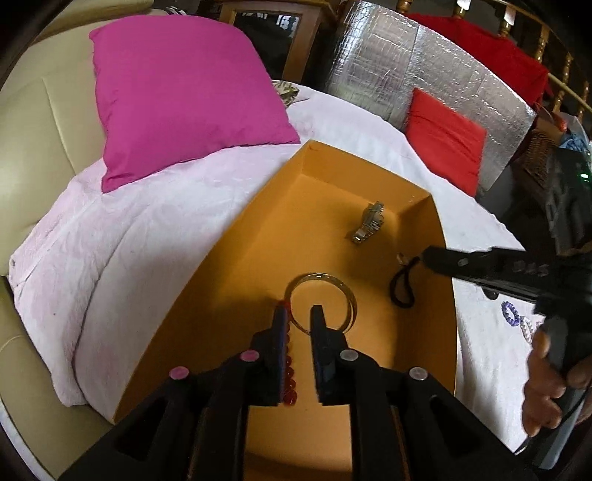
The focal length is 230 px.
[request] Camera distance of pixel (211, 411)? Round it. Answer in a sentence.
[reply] It's 5 cm away.
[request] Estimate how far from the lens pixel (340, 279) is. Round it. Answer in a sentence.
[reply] The camera is 21 cm from pixel (340, 279).
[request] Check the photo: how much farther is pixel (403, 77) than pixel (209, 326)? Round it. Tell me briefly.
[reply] Roughly 51 cm farther from the camera.
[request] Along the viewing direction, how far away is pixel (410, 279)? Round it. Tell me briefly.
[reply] 24 cm.
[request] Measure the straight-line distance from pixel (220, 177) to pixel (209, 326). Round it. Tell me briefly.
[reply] approx 21 cm
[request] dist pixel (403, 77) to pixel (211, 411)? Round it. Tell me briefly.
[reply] Estimated: 112 cm.
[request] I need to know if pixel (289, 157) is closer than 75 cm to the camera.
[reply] Yes.
